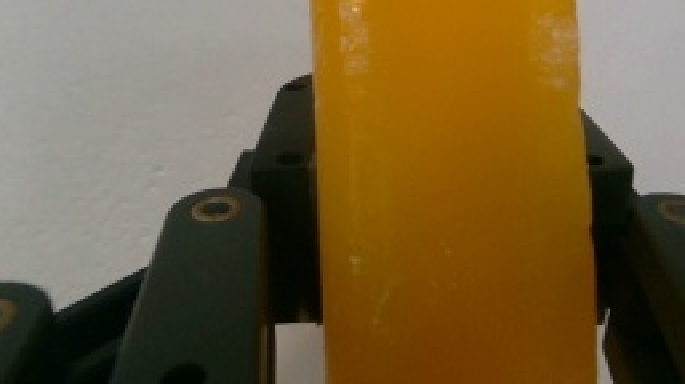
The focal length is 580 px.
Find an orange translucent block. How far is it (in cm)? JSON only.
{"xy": [454, 190], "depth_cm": 7.4}
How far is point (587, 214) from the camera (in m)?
0.076
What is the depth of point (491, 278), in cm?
7.4
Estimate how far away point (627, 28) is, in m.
0.172
